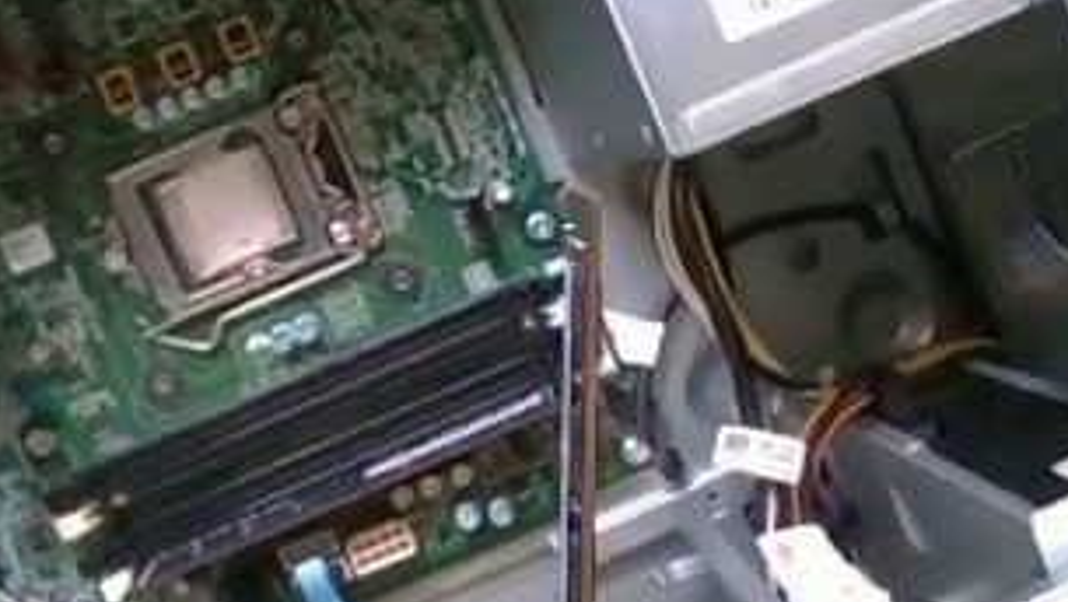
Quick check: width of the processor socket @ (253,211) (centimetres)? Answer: 6.8
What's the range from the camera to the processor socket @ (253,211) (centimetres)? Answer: 39.4
